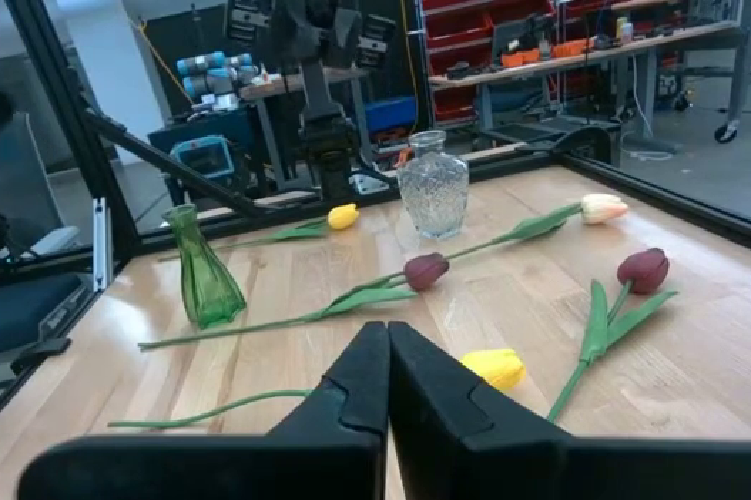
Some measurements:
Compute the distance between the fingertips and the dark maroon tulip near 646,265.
About 37.1 centimeters.
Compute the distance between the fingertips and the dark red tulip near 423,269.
About 36.7 centimeters.
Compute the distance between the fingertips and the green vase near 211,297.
About 41.9 centimeters.
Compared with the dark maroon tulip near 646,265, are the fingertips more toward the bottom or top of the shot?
Bottom.
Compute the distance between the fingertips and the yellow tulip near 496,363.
About 22.3 centimeters.
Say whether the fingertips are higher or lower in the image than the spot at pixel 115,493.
Higher.
